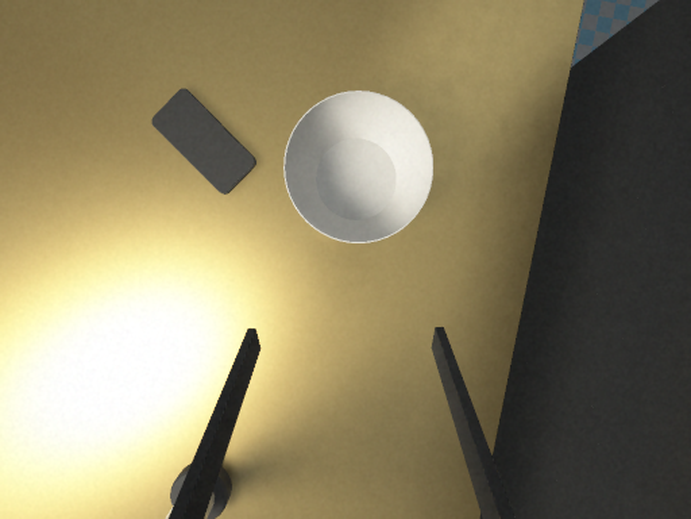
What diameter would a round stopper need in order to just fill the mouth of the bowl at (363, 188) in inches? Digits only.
7.4
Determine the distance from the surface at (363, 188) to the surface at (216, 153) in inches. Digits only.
8.9
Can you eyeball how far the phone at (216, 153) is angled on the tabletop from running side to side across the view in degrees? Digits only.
45
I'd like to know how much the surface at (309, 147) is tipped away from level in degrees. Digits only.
57
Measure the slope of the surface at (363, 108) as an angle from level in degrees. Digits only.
67
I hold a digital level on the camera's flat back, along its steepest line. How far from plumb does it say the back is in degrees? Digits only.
86
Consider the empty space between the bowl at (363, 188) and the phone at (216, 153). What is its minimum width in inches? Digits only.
2.9
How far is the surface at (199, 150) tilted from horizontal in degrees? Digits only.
0
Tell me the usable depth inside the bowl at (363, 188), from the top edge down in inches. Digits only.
2.7
